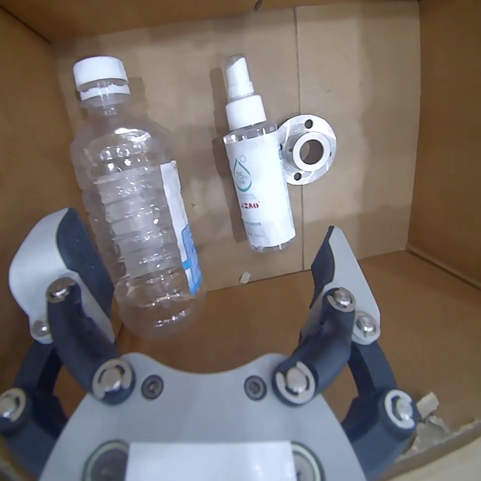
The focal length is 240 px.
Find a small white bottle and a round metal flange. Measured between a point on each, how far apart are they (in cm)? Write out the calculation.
Small white bottle: pixel (252, 142), depth ≈ 16.4 cm
Round metal flange: pixel (308, 141), depth ≈ 18.6 cm
Difference in the image plane ≈ 4.9 cm
Depth difference = 18.6 − 16.4 = 2.2 cm
Distance = √(difference in the image plane² + depth difference²) = √(4.9² + 2.2²) = 5.4 cm
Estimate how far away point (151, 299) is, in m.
0.15
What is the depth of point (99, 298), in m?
0.09
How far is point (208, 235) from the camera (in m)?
0.22
